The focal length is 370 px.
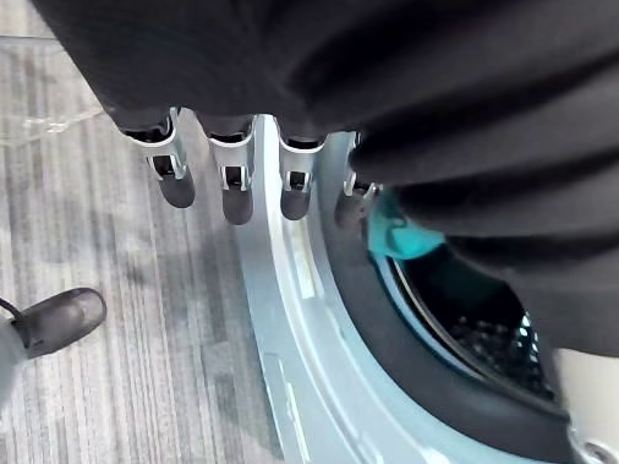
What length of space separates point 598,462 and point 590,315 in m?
0.05

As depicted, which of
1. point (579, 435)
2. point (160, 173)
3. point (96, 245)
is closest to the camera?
point (579, 435)

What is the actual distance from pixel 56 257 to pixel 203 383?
280mm

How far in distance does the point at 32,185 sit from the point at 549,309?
2.148 feet

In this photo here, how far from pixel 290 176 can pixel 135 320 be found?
1.554 ft

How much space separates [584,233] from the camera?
0.06m

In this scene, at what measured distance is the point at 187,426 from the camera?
0.54 meters

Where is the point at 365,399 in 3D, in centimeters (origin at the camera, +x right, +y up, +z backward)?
(4.1, -12.4, -26.7)

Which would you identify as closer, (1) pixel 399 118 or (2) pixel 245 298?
(1) pixel 399 118

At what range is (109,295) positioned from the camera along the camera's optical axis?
54.5 cm

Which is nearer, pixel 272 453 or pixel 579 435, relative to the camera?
pixel 579 435

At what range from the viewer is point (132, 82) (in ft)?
0.27

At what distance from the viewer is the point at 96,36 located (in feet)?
0.24

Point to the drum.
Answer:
(469, 315)

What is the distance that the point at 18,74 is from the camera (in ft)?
1.85

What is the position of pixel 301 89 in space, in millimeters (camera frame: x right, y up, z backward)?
(-2, 27, -73)

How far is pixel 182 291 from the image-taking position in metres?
0.57

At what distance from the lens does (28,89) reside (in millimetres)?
565
